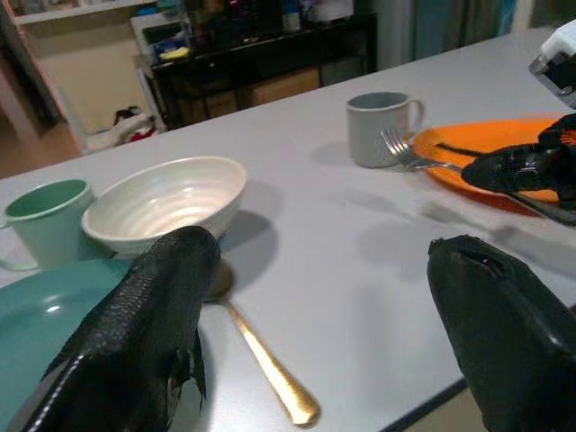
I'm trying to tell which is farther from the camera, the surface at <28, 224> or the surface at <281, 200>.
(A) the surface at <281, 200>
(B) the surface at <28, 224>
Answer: A
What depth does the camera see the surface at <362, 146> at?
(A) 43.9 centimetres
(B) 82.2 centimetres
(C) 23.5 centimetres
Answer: A
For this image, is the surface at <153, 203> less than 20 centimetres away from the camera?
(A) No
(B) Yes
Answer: A
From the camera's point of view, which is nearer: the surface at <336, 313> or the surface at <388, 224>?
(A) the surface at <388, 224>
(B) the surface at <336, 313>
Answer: B
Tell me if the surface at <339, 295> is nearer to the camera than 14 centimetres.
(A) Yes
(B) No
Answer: B
